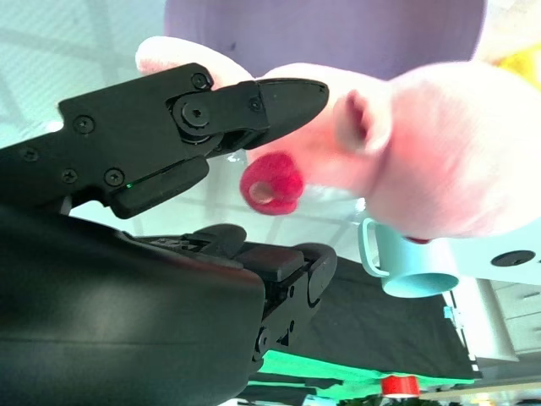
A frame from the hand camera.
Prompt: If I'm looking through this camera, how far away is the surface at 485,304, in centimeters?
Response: 151.0

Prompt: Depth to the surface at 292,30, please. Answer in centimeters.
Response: 22.5

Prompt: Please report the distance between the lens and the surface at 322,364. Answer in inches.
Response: 29.7

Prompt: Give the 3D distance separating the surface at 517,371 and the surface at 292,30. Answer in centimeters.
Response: 182.8

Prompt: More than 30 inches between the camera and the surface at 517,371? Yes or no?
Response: yes

